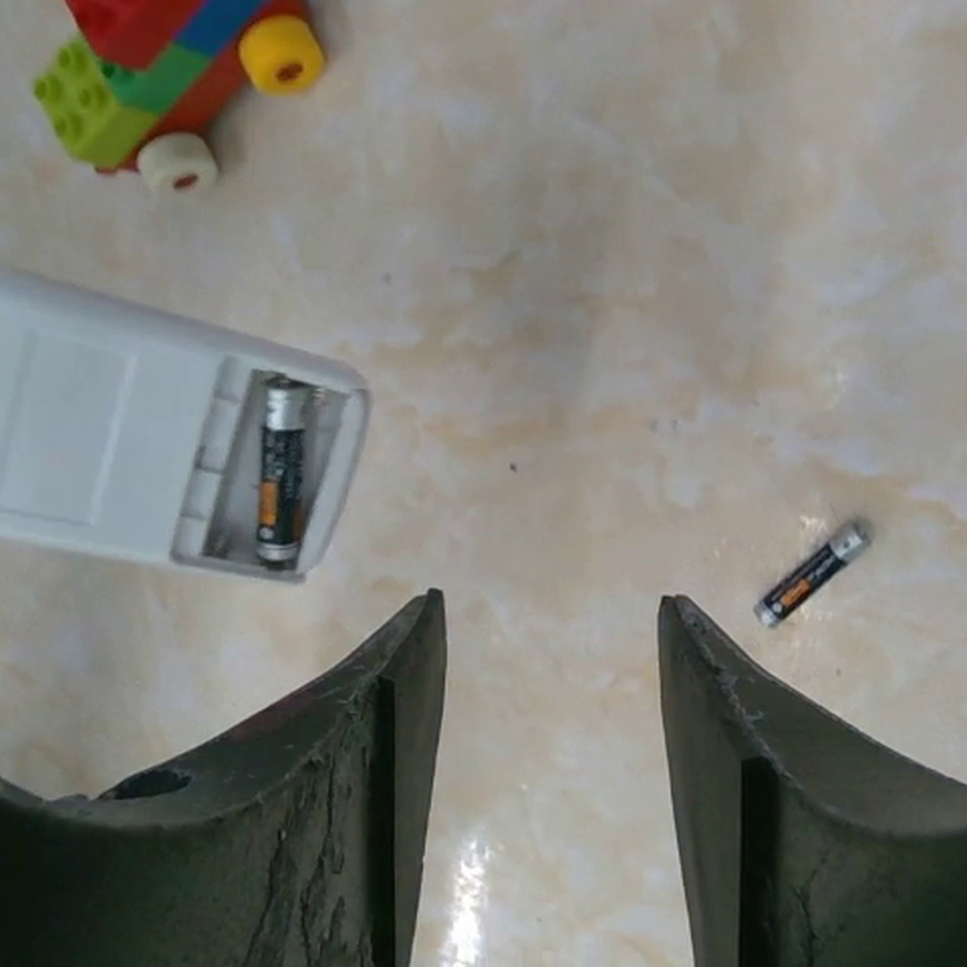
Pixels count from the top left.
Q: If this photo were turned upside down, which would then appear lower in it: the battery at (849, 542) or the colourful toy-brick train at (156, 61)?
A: the colourful toy-brick train
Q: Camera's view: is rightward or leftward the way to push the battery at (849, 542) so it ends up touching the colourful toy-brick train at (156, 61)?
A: leftward
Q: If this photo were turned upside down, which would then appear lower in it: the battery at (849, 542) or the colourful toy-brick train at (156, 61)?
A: the colourful toy-brick train
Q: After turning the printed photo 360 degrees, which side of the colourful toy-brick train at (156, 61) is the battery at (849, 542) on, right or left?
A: right
